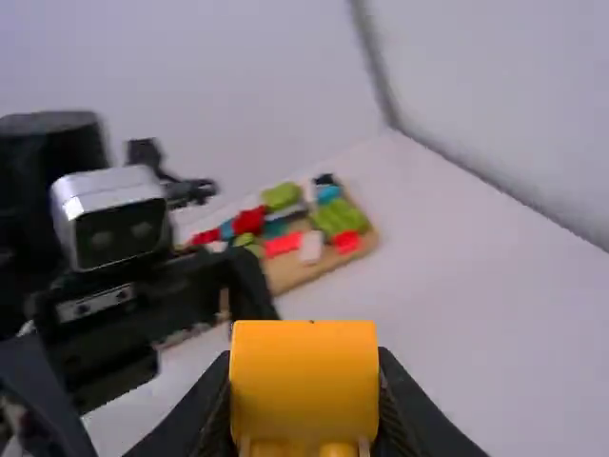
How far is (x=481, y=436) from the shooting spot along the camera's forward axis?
0.906ft

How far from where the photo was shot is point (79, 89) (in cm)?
67.2

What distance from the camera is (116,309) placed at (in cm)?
20.1

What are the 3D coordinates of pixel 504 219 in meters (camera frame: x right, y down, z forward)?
(0.242, -0.016, 0.450)

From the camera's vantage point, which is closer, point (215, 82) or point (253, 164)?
point (215, 82)

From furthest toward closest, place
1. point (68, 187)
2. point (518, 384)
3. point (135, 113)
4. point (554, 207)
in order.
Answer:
point (135, 113), point (554, 207), point (518, 384), point (68, 187)

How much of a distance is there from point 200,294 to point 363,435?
0.164m

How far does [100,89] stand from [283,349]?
2.501 ft

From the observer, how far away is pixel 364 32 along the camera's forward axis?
2.399 feet

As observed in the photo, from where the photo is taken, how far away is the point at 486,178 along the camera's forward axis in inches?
22.17

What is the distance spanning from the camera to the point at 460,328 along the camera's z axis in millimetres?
355

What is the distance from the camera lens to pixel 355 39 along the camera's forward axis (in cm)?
73.3

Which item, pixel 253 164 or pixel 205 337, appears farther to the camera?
pixel 253 164

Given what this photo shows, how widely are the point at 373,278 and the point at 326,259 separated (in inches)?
3.20

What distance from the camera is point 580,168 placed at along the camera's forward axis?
0.375 m

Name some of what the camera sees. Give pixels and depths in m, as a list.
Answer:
- wooden tray (297, 275): 0.514 m
- bench (476, 333): 0.345 m
- yellow block (305, 375): 0.078 m

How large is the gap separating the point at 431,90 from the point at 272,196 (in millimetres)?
316

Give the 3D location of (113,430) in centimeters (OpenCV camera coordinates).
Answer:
(-22.1, 22.8, 42.6)
